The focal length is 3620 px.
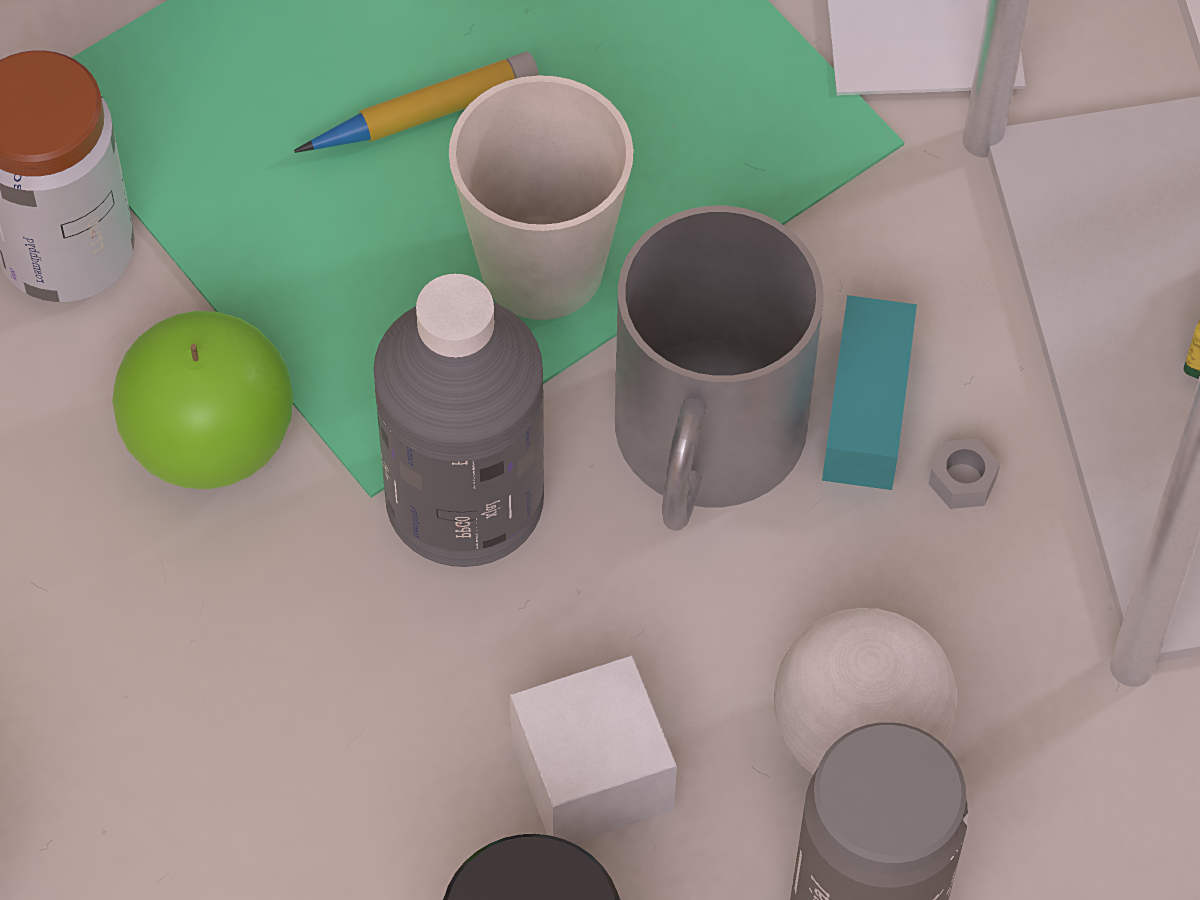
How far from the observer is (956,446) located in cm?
153.9

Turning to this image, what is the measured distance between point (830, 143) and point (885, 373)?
0.452 feet

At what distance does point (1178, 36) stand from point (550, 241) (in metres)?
0.340

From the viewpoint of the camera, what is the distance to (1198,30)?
126.0cm

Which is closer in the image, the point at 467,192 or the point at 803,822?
the point at 803,822

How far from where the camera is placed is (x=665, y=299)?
5.026 feet

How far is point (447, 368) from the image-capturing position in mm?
1410

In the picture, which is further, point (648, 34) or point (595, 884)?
point (648, 34)

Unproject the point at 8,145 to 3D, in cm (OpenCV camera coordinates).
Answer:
(-24.3, -12.5, 148.5)

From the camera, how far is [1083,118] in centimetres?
162.4

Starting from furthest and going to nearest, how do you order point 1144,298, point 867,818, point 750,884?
point 1144,298 > point 750,884 > point 867,818

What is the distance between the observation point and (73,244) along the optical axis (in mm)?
1539

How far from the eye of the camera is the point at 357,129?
1611 mm

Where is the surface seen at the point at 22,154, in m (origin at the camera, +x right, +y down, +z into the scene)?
(-0.237, -0.121, 1.483)

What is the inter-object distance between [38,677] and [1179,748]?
472 millimetres

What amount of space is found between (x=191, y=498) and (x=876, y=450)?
0.955 ft

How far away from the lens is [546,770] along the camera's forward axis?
143.1 centimetres
